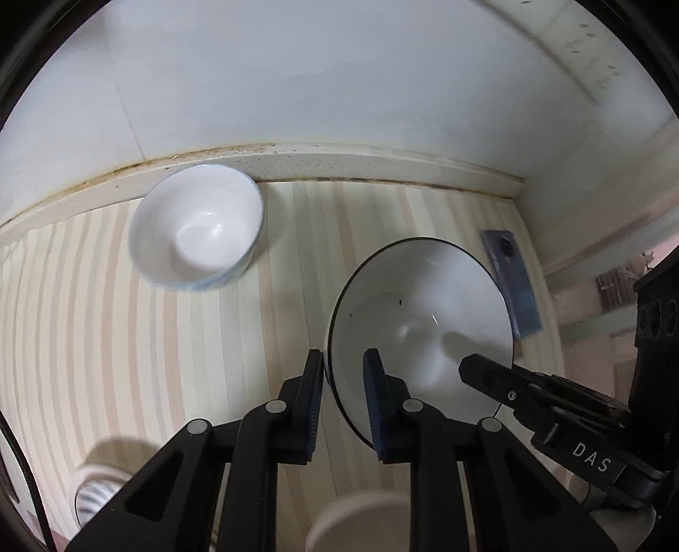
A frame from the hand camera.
camera-to-surface at column 312, row 277 distance	25.1 cm
which nearer the surface at column 419, row 501 vs the surface at column 461, row 408	the surface at column 419, row 501
camera depth of the surface at column 261, row 146	23.6 cm
the surface at column 422, row 409 depth estimate	7.3 cm
